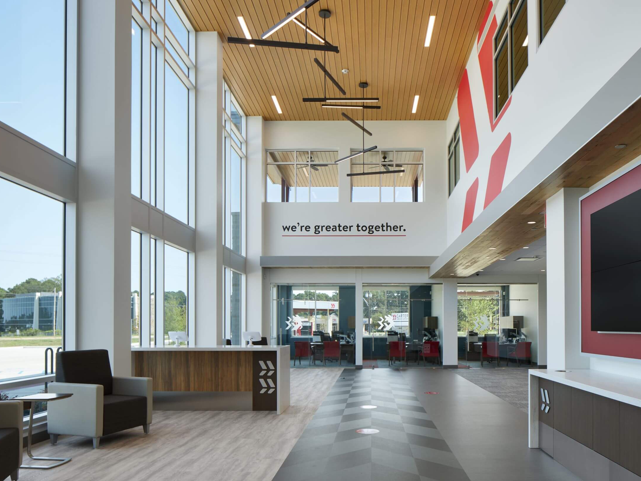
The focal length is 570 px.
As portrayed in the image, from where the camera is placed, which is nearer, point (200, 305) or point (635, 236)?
point (635, 236)

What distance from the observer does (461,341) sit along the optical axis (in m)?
16.4

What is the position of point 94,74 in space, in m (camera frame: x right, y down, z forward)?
(-2.74, -2.01, 6.84)

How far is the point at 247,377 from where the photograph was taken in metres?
8.22

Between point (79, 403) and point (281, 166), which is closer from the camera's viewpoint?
point (79, 403)

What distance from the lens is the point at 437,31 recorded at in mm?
10709

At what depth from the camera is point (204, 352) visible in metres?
8.27

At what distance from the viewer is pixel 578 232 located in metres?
5.89

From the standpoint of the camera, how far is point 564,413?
504 centimetres

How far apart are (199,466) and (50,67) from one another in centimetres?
472

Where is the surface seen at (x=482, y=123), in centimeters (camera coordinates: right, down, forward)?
(290, -209, 1022)

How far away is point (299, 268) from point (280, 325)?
181 cm

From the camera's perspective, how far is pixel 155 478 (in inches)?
181

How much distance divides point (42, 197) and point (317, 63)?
505cm

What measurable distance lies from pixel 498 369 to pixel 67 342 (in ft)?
41.2

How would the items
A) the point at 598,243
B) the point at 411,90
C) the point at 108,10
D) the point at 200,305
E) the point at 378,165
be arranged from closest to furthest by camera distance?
the point at 598,243
the point at 108,10
the point at 200,305
the point at 411,90
the point at 378,165

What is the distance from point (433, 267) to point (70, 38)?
10977mm

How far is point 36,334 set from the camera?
20.0 feet

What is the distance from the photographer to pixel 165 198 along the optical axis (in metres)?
9.82

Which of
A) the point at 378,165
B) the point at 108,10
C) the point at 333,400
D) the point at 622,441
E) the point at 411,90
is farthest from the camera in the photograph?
the point at 378,165

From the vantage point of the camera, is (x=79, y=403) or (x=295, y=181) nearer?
(x=79, y=403)

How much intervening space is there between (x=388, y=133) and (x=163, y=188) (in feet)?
27.1

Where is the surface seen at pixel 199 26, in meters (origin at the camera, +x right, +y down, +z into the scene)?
(-2.36, -4.17, 11.08)
